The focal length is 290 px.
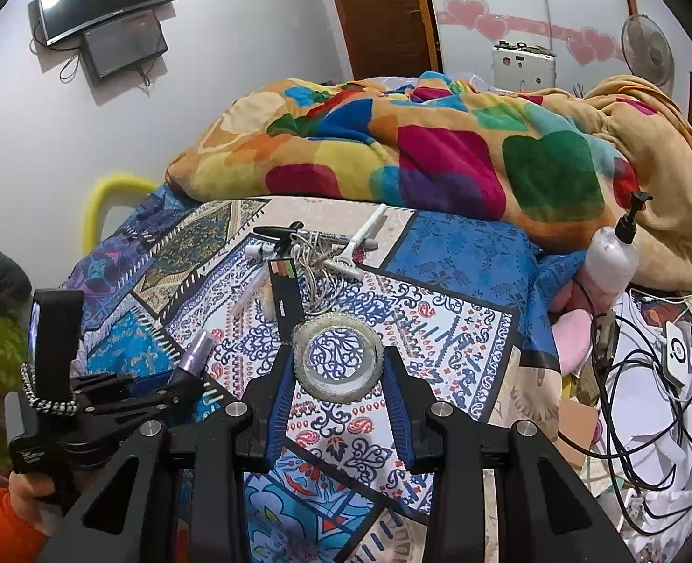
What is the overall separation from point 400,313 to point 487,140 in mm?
284

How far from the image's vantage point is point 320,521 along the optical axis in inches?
5.45

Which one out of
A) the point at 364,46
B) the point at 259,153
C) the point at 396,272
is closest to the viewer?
the point at 396,272

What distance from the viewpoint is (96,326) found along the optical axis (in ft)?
1.03

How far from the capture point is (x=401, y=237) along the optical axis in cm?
30.1

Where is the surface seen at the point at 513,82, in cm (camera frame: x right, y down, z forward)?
(91.0, -106.6, 107.4)

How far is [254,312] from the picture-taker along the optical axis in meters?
0.28

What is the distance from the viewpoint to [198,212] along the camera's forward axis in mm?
476

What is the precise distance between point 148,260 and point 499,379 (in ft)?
1.70

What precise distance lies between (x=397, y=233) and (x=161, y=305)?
302 millimetres

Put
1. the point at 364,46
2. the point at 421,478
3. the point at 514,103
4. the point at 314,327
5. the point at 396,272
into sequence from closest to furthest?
the point at 314,327 → the point at 421,478 → the point at 396,272 → the point at 514,103 → the point at 364,46

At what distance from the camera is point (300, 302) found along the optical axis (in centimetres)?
24.7

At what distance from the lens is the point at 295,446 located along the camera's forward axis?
178 millimetres

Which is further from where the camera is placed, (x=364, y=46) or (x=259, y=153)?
(x=364, y=46)

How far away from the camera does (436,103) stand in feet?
1.40

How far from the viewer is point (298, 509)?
14.6 cm

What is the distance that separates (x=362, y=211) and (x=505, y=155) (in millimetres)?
215

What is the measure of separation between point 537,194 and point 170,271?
0.51m

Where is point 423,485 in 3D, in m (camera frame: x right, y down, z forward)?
(0.050, 0.128, 0.144)

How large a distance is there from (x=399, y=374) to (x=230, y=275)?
0.901ft

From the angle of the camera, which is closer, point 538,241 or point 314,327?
point 314,327

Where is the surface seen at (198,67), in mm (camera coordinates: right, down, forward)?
(-784, -1162, 1082)
